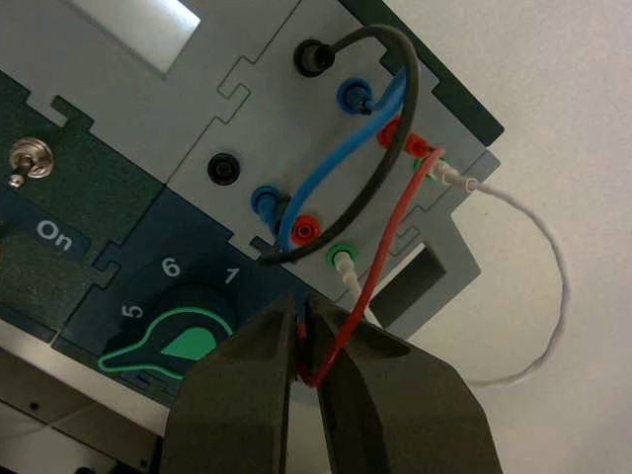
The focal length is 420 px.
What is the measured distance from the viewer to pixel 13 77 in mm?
149

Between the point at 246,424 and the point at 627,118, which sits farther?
the point at 627,118

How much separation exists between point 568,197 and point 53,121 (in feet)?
1.030

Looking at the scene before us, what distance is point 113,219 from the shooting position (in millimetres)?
178

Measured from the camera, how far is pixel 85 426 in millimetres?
458

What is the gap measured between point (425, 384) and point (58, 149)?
0.538 ft

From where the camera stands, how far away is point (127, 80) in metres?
0.156

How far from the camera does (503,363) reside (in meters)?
0.368

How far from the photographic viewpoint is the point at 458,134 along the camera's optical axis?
18.4 cm

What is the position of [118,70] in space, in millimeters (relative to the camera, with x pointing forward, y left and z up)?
(154, 76, 64)

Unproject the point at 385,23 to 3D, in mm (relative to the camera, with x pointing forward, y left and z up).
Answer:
(162, -26, 81)

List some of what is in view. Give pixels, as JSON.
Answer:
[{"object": "red wire", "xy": [397, 208]}]

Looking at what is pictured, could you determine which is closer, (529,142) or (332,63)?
(332,63)

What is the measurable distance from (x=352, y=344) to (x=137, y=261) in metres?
0.130

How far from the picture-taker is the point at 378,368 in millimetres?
84

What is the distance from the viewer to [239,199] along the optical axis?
182mm

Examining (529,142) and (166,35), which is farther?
(529,142)

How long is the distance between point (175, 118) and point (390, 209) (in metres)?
0.101
